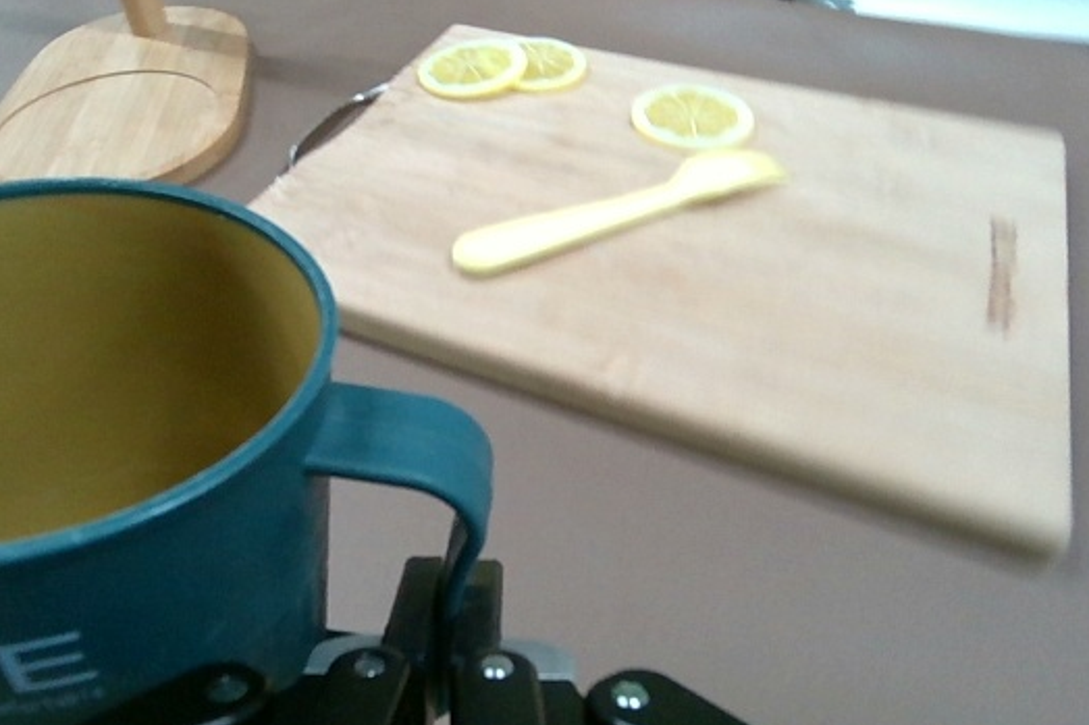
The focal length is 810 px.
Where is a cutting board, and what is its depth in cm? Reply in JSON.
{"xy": [851, 329], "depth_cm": 29.6}
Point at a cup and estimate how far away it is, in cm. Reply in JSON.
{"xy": [92, 418], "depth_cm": 15.5}
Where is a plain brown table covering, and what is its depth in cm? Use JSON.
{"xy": [969, 682], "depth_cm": 22.1}
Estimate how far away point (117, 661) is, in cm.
9.8
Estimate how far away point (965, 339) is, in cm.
29.0
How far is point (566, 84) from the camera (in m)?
0.425
